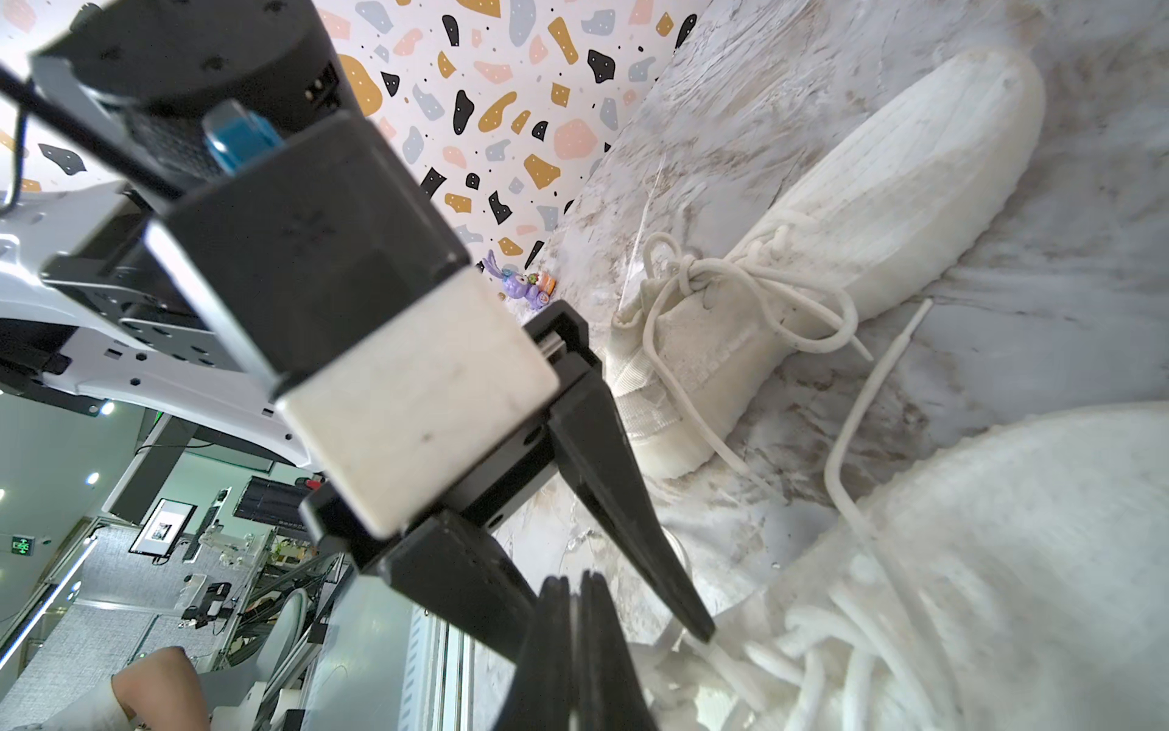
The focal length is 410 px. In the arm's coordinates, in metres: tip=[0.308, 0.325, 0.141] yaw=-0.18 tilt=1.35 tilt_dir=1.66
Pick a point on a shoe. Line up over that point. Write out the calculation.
Shoe: pixel (895, 204)
Going straight down, the gripper lands at: (739, 642)
Gap right in the image ~ 0.102 m
Gap up in the image ~ 0.133 m
Image right, in the arm's axes = (cos(yaw), sin(yaw)) = (cos(-0.18), sin(-0.18)) = (0.984, -0.179)
Image up, in the arm's axes = (-sin(yaw), cos(yaw)) = (0.179, 0.984)
Move = gap right * image right + gap up * image up = 0.102 * (0.984, -0.179) + 0.133 * (0.179, 0.984) = (0.124, 0.113) m
New position = tip + move = (0.308, 0.325) + (0.124, 0.113) = (0.432, 0.438) m
Length of the move = sqrt(0.124**2 + 0.113**2) = 0.168 m
Already lined up (within 0.02 m)? 0.168 >= 0.02, so no
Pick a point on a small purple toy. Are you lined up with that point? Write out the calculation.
Small purple toy: pixel (530, 287)
Going straight down, the gripper lands at: (739, 642)
Gap right in the image ~ -0.195 m
Gap up in the image ~ 0.382 m
Image right, in the arm's axes = (cos(yaw), sin(yaw)) = (cos(-0.18), sin(-0.18)) = (0.984, -0.179)
Image up, in the arm's axes = (-sin(yaw), cos(yaw)) = (0.179, 0.984)
Move = gap right * image right + gap up * image up = -0.195 * (0.984, -0.179) + 0.382 * (0.179, 0.984) = (-0.124, 0.411) m
New position = tip + move = (0.308, 0.325) + (-0.124, 0.411) = (0.184, 0.736) m
Length of the move = sqrt((-0.124)**2 + 0.411**2) = 0.429 m
Lined up (within 0.02 m)? 0.429 >= 0.02, so no
